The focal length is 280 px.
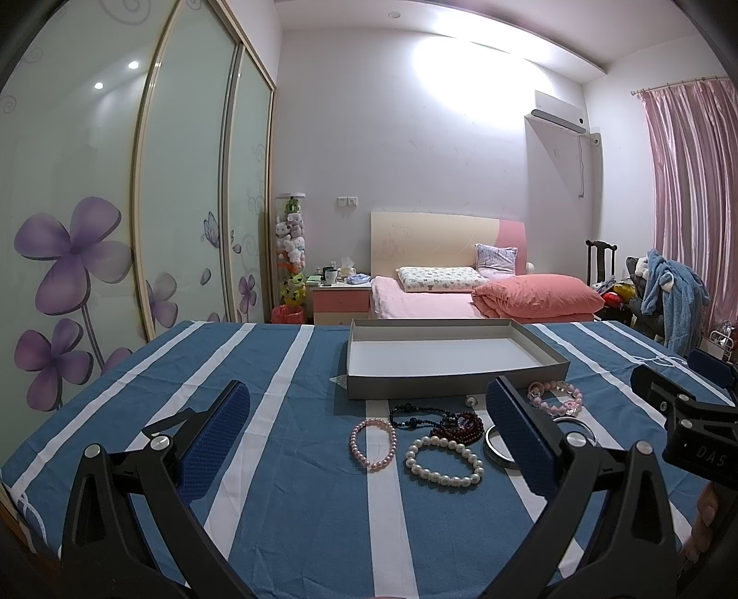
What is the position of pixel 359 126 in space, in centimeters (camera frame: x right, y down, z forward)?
(-7.2, -149.1, 213.3)

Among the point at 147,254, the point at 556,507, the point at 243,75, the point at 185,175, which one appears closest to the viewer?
the point at 556,507

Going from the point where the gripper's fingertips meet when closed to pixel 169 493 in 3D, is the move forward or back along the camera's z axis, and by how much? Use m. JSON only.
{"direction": "back", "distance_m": 0.089}

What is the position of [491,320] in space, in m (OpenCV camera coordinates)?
(0.245, 0.041, 0.529)

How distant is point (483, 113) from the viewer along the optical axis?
2126 mm

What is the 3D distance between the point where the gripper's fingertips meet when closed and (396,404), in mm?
219

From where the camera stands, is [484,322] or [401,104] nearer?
[484,322]

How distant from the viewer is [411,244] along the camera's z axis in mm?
2343

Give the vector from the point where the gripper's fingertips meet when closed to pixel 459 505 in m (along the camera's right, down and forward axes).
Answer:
(0.075, 0.134, 0.048)

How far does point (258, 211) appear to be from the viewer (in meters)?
2.041

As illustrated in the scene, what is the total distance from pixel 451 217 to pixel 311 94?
1.688m

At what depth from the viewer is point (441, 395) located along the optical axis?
1.100ft

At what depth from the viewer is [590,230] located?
2.448m

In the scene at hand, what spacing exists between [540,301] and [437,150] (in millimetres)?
1658

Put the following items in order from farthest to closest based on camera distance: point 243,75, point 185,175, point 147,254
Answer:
point 243,75 > point 185,175 > point 147,254

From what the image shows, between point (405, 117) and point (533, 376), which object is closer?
point (533, 376)

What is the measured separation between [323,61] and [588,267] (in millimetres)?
3173

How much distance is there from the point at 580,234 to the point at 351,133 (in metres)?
2.605

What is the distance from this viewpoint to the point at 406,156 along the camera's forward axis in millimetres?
2222

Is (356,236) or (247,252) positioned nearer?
(247,252)

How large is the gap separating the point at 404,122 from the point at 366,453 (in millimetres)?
2563

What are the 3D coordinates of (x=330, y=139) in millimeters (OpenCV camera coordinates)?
(-324, -1364, 2150)

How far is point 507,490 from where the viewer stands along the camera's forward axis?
0.185m

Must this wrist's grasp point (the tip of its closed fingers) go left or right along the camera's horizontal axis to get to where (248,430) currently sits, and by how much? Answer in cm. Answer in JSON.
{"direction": "left", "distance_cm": 12.7}

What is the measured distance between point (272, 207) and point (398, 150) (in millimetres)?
1176

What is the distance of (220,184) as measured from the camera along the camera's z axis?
4.524 ft

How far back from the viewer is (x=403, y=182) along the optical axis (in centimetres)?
227.7
